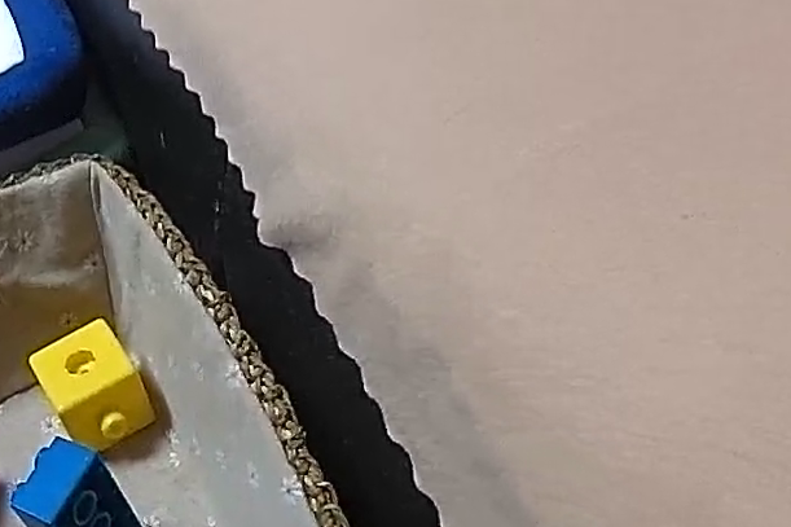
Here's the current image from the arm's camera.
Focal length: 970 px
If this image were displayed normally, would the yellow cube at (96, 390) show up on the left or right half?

left

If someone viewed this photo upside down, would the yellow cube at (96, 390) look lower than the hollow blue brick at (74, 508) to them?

yes

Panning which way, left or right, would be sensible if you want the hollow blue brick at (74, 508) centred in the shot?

left

